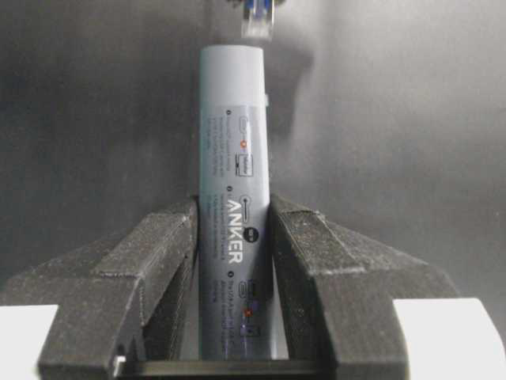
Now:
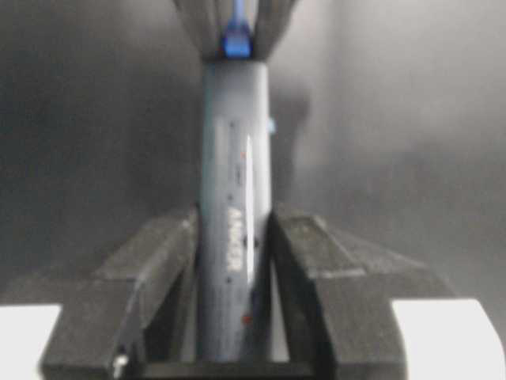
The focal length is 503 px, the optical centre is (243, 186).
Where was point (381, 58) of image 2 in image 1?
[372, 21]
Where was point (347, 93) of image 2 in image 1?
[338, 52]
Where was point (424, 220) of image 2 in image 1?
[406, 175]
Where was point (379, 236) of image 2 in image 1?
[362, 188]
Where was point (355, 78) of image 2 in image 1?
[346, 39]
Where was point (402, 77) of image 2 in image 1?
[391, 41]
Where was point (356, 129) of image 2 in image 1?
[346, 87]
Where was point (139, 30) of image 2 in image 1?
out of view
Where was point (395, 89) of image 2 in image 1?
[384, 51]
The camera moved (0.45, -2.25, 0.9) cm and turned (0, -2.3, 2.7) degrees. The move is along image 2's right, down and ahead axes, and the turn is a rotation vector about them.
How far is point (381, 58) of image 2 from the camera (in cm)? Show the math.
In image 1: (372, 21)
Lens distortion: small
Corrected for the turn = (372, 21) rotated by (0, 2.3, -2.7) degrees = (386, 13)
Disparity in y = 13 - 58 = -45 px
Pixels from centre = 13 - 186 = -173 px
Depth = (focal length * move down - pixels from centre * move ahead) / disparity = (503 * (-2.25) - (-173) * 0.9) / (-45) = (-1131.75 - (-155.7)) / (-45) = -976.05 / (-45) = 21.7 cm
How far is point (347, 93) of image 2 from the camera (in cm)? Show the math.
In image 1: (338, 52)
Lens distortion: small
Corrected for the turn = (338, 52) rotated by (0, 2.3, -2.7) degrees = (353, 46)
Disparity in y = 46 - 93 = -47 px
Pixels from centre = 46 - 186 = -140 px
Depth = (focal length * move down - pixels from centre * move ahead) / disparity = (503 * (-2.25) - (-140) * 0.9) / (-47) = (-1131.75 - (-126)) / (-47) = -1005.75 / (-47) = 21.4 cm
